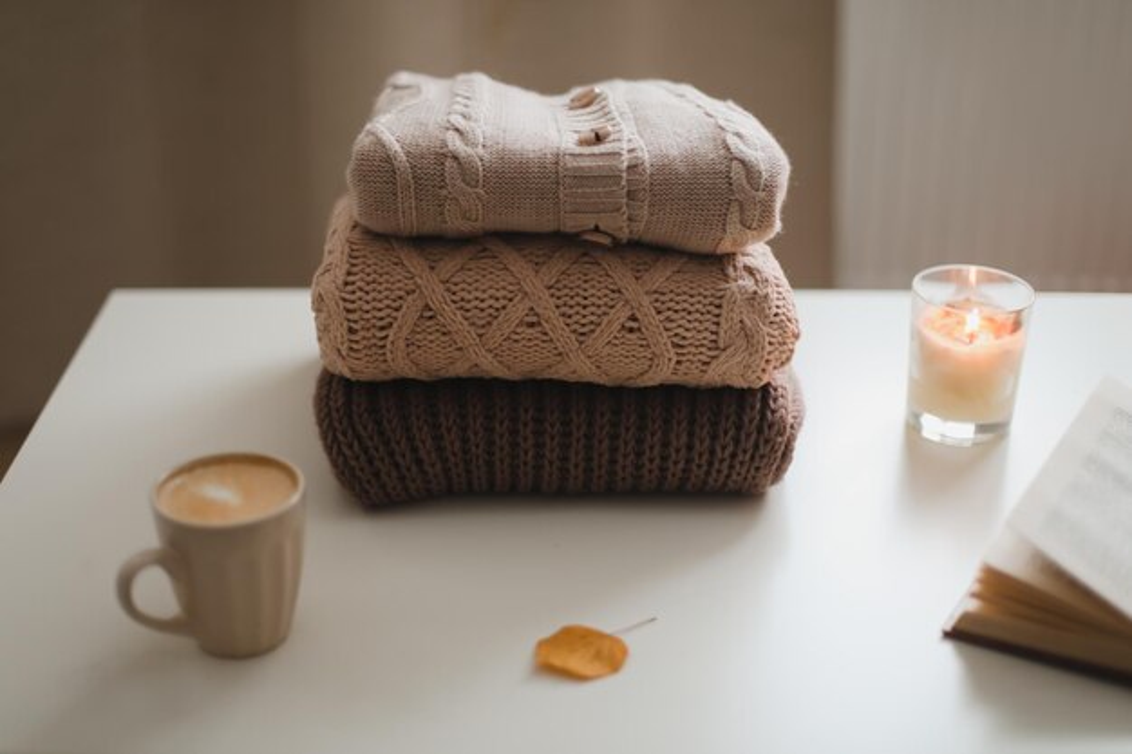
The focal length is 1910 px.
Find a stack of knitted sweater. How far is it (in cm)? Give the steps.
Location: (556, 293)
Opposite edges: (313, 301), (787, 290)
Apparent size = sqrt((787 - 313)^2 + (301 - 290)^2) = 474 px
Physical size: about 27.0 cm
Depth = focal length * physical size / apparent size = 1910 * 27.0 / 474 = 108.8 cm
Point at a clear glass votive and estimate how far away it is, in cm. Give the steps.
Location: (966, 351)
Opposite edges: (953, 443), (977, 264)
Apparent size = sqrt((977 - 953)^2 + (443 - 264)^2) = 181 px
Physical size: about 11.3 cm
Depth = focal length * physical size / apparent size = 1910 * 11.3 / 181 = 119.2 cm
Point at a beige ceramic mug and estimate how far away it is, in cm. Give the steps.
Location: (226, 552)
Opposite edges: (210, 653), (241, 452)
Apparent size = sqrt((241 - 210)^2 + (653 - 452)^2) = 203 px
Physical size: about 10.5 cm
Depth = focal length * physical size / apparent size = 1910 * 10.5 / 203 = 98.8 cm
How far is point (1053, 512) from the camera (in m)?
1.01
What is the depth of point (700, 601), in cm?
106.0
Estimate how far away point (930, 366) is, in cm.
118.8
